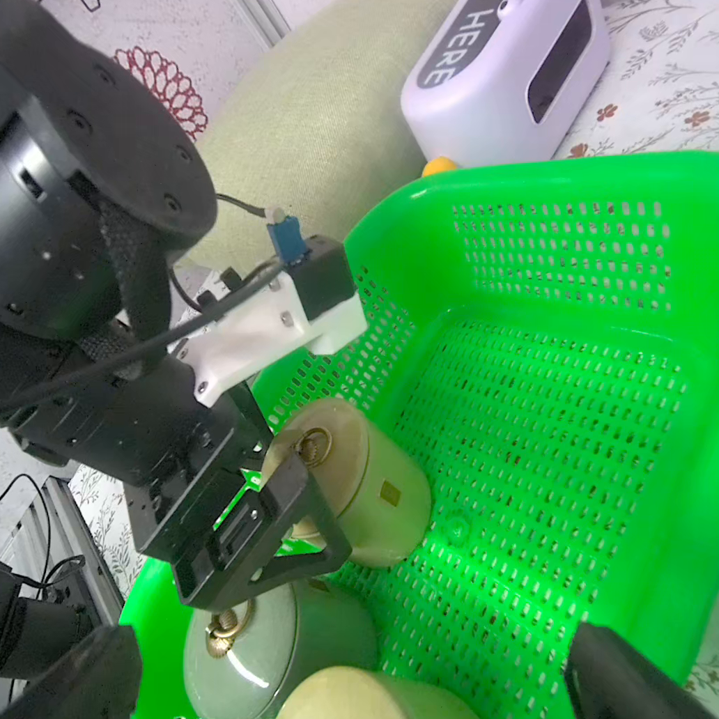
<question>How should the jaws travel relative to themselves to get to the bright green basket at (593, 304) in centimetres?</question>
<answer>15.1 centimeters to the right, 0.0 centimeters up and 22.9 centimeters forward</answer>
